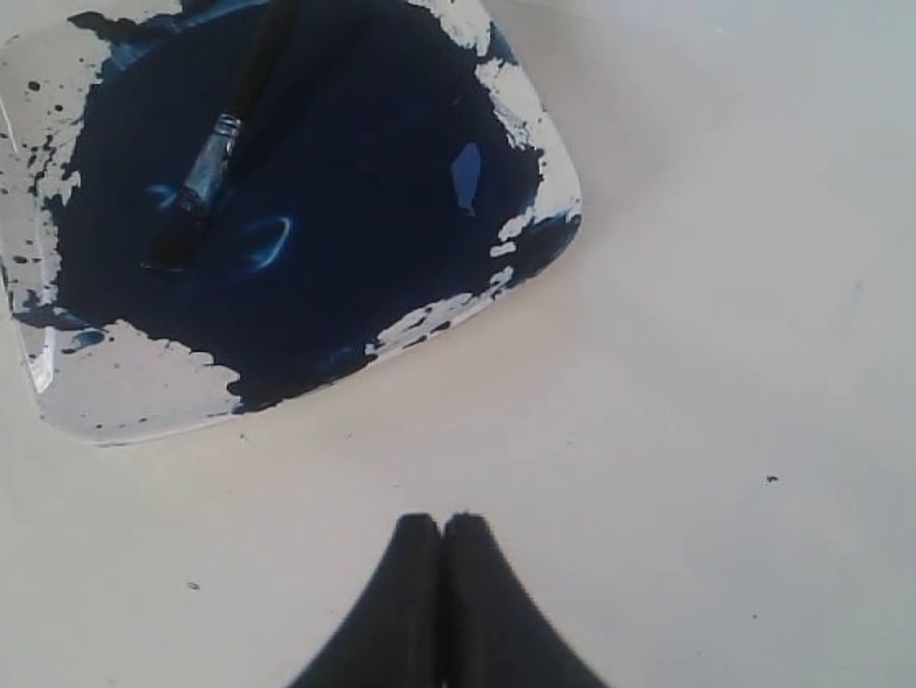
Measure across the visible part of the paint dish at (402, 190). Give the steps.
Actual size ~ 21.5 cm
Edge pixels: (0, 254), (547, 117)
Size in pixels = sqrt((547 - 0)**2 + (254 - 117)**2) = 564 px
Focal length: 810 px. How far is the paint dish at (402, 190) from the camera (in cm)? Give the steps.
Distance = focal length * actual size / size in pixels = 810 * 21.5 / 564 = 30.9 cm
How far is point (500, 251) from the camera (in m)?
0.306
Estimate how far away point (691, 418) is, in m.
0.281
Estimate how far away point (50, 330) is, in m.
0.288
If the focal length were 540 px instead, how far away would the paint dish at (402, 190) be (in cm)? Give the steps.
Distance = focal length * actual size / size in pixels = 540 * 21.5 / 564 = 20.6 cm
